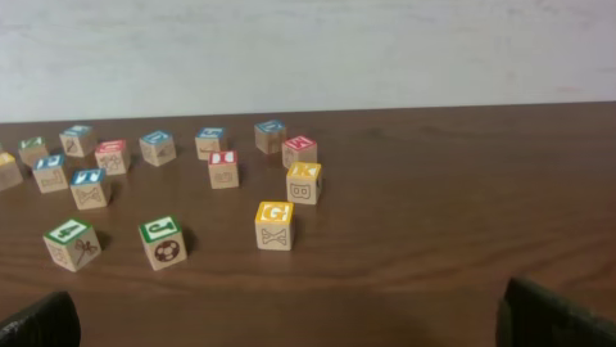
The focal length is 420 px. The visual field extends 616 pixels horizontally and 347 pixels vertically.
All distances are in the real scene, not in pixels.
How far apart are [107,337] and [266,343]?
114mm

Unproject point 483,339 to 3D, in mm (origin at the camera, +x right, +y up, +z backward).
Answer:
(116, -111, -285)

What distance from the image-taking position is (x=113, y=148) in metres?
0.468

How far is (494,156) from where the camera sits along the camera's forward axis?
1.652ft

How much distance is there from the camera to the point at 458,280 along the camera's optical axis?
0.331 m

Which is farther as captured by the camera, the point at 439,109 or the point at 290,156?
the point at 439,109

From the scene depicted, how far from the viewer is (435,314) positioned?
0.303m

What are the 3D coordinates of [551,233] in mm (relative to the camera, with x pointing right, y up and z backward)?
(214, -53, -380)

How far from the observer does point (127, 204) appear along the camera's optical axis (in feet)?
1.389

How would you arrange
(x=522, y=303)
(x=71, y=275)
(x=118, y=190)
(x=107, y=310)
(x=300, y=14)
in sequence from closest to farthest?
(x=522, y=303), (x=107, y=310), (x=71, y=275), (x=118, y=190), (x=300, y=14)

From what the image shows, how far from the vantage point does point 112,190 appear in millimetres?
446

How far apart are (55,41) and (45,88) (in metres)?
0.076

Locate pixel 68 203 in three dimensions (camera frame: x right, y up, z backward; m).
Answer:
(-0.256, -0.032, -0.427)

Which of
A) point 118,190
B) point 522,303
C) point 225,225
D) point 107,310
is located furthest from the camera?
point 118,190

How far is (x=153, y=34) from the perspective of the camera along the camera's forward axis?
1.848ft

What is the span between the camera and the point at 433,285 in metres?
0.326

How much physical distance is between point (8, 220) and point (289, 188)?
0.289 m

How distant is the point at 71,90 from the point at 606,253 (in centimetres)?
67.4

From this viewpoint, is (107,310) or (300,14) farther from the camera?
(300,14)

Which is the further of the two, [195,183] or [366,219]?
[195,183]

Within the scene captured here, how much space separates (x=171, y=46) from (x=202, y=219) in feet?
0.968

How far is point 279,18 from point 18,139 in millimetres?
409

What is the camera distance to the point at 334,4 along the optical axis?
559mm
